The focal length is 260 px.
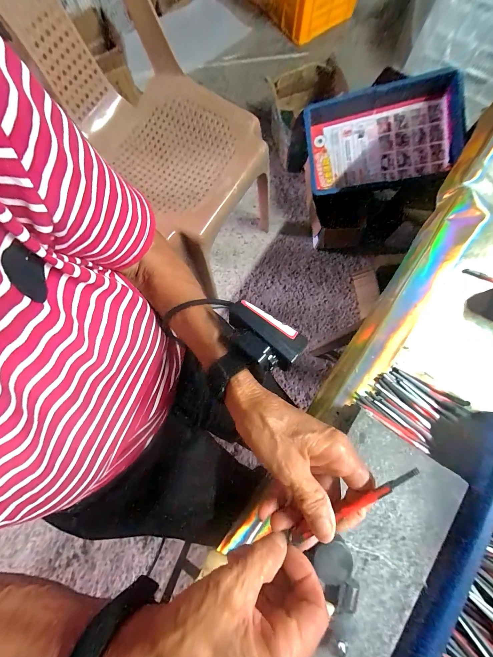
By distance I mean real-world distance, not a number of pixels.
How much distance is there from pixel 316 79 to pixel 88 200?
976 millimetres

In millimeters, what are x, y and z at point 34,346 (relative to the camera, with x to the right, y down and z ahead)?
(-139, 12, 170)

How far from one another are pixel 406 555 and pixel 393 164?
970 millimetres

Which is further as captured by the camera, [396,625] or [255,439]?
[396,625]

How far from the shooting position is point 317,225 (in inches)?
36.67

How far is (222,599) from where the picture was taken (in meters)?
0.150

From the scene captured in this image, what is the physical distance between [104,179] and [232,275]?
783 mm

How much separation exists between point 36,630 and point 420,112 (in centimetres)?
124.5

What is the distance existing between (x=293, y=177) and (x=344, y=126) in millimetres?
230

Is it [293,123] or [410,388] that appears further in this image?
[293,123]

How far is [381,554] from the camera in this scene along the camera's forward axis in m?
0.267

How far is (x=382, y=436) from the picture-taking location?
0.289 meters

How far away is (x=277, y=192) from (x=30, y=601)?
1123 mm

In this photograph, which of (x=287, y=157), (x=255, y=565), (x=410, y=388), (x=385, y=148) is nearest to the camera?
(x=255, y=565)

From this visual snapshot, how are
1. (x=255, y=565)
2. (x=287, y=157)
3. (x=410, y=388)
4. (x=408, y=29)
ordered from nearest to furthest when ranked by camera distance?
1. (x=255, y=565)
2. (x=410, y=388)
3. (x=287, y=157)
4. (x=408, y=29)

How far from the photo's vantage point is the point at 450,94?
0.748 meters

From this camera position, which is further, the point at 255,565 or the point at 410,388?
the point at 410,388

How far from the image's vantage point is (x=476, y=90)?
3.264ft

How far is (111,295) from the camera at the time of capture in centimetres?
22.3

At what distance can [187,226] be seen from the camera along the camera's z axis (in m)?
0.551

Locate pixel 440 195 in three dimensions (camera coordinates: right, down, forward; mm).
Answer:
(346, -237, 461)

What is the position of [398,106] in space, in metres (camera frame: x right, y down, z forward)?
(0.460, -0.670, 0.780)

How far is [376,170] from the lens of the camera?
83.0 centimetres
